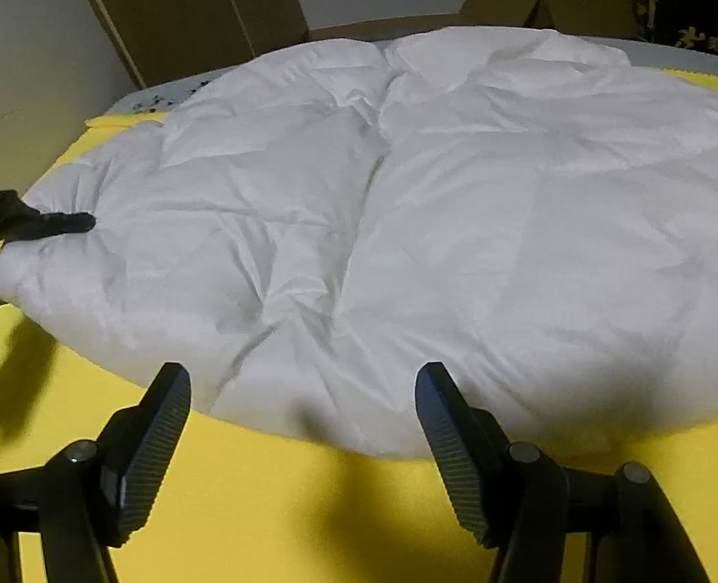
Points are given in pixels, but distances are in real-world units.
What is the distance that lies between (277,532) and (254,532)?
1.3 cm

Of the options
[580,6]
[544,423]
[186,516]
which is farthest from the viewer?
[580,6]

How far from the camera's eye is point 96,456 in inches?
2.85

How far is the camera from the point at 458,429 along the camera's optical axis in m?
0.095

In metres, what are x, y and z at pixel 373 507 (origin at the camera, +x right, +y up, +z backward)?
(0.011, -0.111, -0.194)

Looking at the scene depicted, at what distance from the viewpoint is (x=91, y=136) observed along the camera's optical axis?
0.621 metres

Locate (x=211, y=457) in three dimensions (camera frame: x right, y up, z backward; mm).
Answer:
(-85, -101, -224)

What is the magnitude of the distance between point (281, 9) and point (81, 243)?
63.88 inches

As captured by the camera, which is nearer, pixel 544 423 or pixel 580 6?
pixel 544 423

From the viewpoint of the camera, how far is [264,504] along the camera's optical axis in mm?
203

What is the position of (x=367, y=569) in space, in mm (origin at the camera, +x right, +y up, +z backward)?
(9, -137, -173)

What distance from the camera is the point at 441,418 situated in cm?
10.6

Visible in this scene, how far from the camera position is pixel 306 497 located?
0.203m

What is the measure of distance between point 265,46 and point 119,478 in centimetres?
160.1

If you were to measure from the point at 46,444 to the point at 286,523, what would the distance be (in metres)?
0.199

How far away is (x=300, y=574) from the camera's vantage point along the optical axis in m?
0.175

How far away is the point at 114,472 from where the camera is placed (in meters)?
0.070

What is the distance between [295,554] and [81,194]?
33.6 centimetres

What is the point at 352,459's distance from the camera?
0.213 m

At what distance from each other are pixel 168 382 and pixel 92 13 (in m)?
0.968

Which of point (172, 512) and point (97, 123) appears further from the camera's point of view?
point (97, 123)

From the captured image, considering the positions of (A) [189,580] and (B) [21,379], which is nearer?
(A) [189,580]

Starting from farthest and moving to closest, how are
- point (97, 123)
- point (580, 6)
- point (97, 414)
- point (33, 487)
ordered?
point (580, 6), point (97, 123), point (97, 414), point (33, 487)
